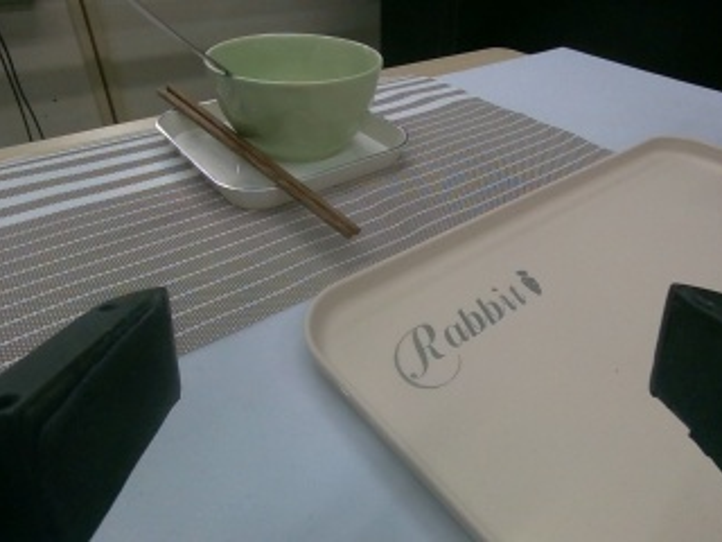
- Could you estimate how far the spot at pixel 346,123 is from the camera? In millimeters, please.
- 327 mm, roughly.
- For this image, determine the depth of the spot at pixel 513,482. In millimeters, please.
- It's roughly 170 mm from the lens.
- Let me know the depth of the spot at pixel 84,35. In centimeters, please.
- I'd estimate 122.6 cm.
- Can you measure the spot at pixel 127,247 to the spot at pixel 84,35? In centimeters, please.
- Around 125.4 cm.
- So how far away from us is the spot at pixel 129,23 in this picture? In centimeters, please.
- Somewhere near 130.3 cm.
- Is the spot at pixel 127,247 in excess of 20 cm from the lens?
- yep
